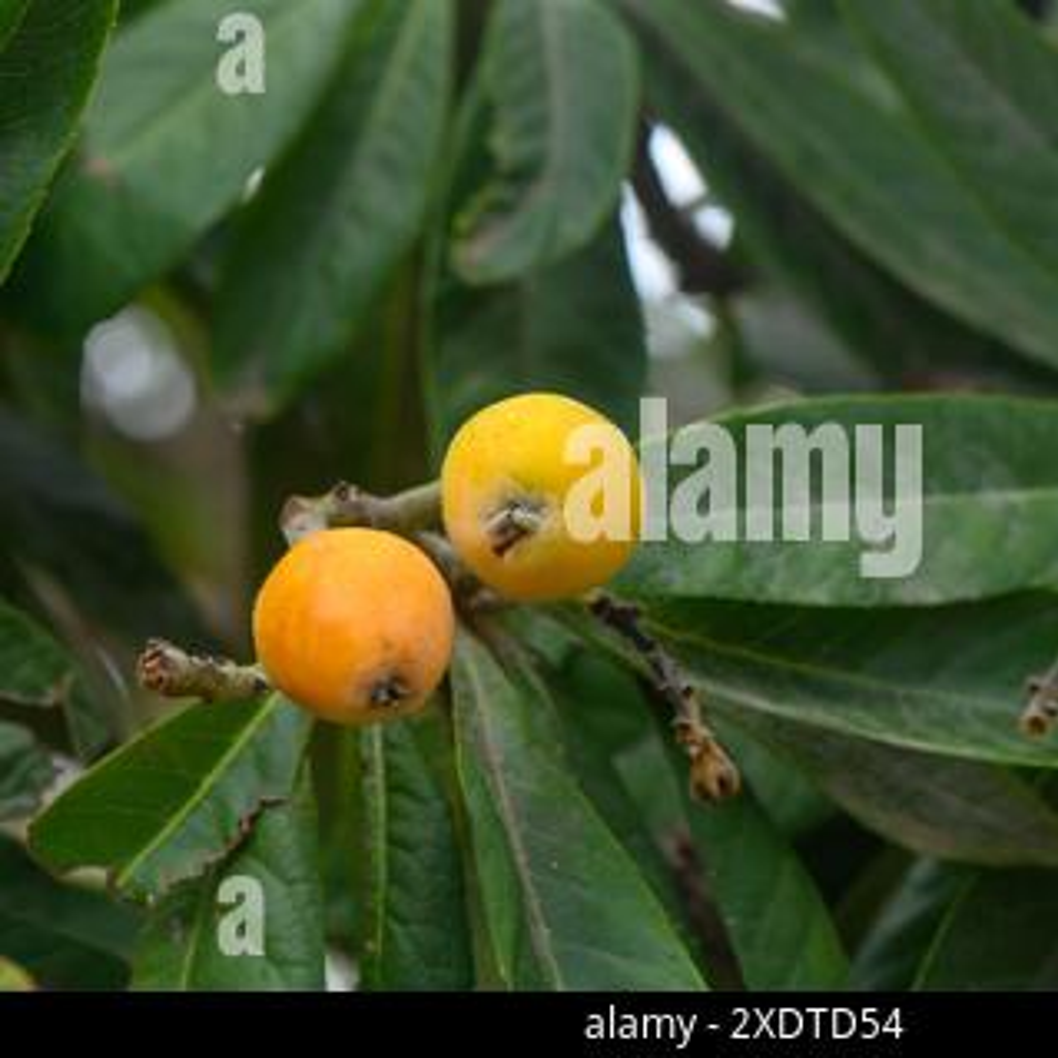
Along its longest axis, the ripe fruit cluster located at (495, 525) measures seven centimetres.
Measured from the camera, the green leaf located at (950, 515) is seventy-five centimetres away.
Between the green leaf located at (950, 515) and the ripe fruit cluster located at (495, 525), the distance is fourteen centimetres.
